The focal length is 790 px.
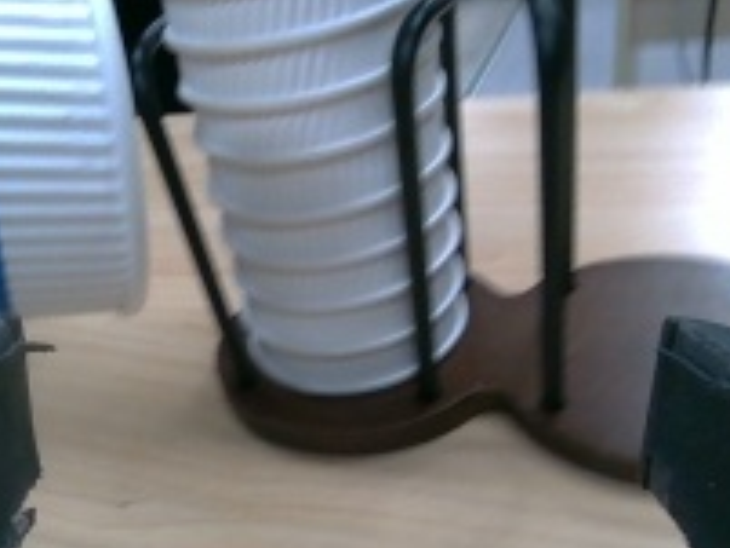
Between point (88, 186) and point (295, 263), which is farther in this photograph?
point (295, 263)

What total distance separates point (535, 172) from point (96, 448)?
0.251 meters

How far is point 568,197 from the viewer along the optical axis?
0.208 metres

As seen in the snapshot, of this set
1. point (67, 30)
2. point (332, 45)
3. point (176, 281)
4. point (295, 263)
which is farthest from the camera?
point (176, 281)

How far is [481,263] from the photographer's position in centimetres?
34.1

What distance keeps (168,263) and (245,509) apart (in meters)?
0.174

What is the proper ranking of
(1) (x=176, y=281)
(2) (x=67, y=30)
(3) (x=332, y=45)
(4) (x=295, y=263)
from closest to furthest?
(2) (x=67, y=30) → (3) (x=332, y=45) → (4) (x=295, y=263) → (1) (x=176, y=281)

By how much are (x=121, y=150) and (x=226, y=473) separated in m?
0.158

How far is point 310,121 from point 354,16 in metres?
0.029

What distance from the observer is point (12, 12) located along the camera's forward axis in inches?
4.45

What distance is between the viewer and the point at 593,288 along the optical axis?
292 millimetres

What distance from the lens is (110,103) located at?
0.385ft

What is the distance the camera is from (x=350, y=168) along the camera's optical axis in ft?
0.724

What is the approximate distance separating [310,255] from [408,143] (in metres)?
0.046

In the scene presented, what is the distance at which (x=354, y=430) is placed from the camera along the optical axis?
0.249m

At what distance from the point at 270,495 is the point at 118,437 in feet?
0.226

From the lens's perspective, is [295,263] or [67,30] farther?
[295,263]

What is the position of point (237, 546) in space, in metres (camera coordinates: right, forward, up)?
(-0.038, 0.227, -0.081)

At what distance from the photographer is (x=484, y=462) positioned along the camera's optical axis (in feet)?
0.802

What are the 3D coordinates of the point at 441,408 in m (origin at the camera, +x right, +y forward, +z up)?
(0.023, 0.251, -0.042)

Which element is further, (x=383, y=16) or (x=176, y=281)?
(x=176, y=281)

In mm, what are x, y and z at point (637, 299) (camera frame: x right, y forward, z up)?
(92, 283, -9)

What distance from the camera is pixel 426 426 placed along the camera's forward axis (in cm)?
25.1
